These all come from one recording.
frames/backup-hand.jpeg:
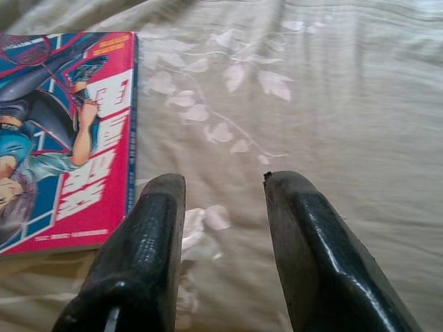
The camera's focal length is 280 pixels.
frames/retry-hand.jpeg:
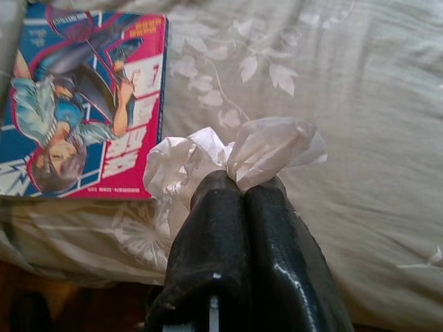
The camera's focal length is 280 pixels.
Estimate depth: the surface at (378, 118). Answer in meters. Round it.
0.33 m

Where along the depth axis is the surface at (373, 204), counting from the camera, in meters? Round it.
0.30 m

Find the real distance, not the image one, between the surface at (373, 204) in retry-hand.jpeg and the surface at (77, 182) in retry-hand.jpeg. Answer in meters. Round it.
0.31 m

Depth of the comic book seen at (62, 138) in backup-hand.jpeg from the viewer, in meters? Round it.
0.23 m

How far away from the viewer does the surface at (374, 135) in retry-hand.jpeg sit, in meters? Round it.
0.32 m

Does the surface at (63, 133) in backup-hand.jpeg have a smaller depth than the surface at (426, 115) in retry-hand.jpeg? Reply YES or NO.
YES

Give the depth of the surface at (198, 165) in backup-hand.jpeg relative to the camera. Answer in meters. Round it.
0.24 m

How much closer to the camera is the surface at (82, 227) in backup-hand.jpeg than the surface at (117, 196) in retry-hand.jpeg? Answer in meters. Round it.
0.07 m

